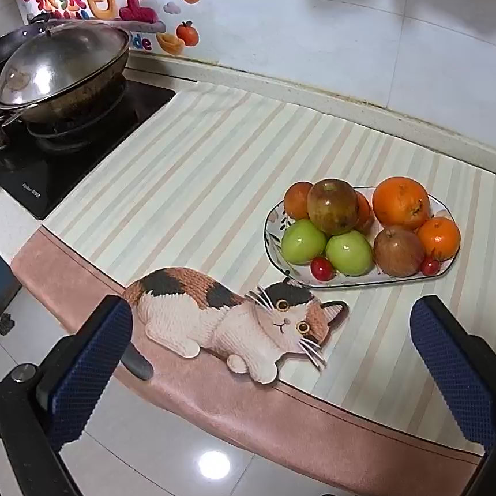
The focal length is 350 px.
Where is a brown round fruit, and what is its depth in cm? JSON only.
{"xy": [332, 198], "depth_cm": 39.9}
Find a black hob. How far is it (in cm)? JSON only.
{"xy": [34, 162], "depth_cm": 61.8}
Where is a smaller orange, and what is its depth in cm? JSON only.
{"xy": [438, 235], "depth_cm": 42.3}
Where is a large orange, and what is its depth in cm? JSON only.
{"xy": [399, 198], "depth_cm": 43.4}
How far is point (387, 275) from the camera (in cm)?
42.6
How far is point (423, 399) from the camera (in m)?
0.34
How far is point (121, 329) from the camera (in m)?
0.10
